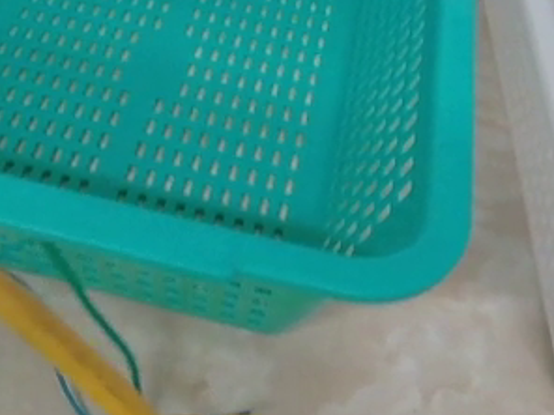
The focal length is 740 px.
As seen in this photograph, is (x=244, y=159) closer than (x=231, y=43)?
Yes

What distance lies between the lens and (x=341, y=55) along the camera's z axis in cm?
40.3

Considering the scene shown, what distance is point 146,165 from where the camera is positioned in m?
0.34

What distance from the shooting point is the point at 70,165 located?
1.092ft

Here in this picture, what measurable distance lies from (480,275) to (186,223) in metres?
0.18

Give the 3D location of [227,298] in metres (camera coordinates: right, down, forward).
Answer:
(-0.018, 0.032, 0.262)

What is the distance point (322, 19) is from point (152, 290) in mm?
216

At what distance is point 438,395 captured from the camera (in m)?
0.30

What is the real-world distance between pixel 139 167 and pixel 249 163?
52mm

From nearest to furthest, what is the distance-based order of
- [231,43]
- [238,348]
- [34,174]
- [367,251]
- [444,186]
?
[444,186] → [367,251] → [238,348] → [34,174] → [231,43]

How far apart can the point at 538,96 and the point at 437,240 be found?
0.09 m

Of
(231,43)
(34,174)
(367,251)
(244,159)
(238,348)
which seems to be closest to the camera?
(367,251)

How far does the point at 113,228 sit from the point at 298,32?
0.801 feet

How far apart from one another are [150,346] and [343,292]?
0.12m

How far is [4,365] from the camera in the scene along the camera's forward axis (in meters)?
0.28

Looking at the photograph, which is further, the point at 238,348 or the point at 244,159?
the point at 244,159

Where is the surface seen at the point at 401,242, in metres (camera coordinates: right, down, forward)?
(0.036, 0.010, 0.220)

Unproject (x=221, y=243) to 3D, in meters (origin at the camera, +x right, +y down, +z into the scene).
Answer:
(-0.015, 0.010, 0.199)

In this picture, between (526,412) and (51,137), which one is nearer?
(526,412)

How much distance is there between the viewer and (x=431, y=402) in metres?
0.30

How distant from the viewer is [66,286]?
0.30 meters

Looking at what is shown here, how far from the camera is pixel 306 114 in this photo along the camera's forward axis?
1.229ft

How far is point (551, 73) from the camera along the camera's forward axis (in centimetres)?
25.9
